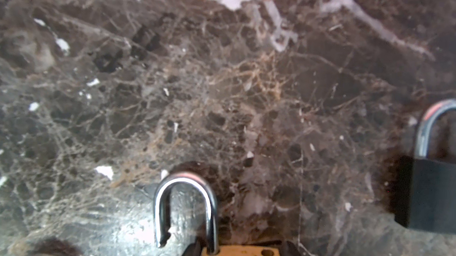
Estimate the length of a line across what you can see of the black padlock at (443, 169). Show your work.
Physical size ≈ 5.0 cm
Opposite edges: (435, 232), (453, 99)
Size in pixels = √((453 − 435)² + (232 − 99)²) = 134 px
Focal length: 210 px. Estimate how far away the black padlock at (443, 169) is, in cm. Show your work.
Distance = focal length × physical size ÷ size in pixels = 210 × 5.0 ÷ 134 = 7.8 cm
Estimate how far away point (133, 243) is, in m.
0.10
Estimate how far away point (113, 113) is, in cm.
9.2
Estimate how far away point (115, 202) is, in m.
0.10
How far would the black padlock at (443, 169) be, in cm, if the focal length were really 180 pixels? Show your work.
Distance = focal length × physical size ÷ size in pixels = 180 × 5.0 ÷ 134 = 6.7 cm
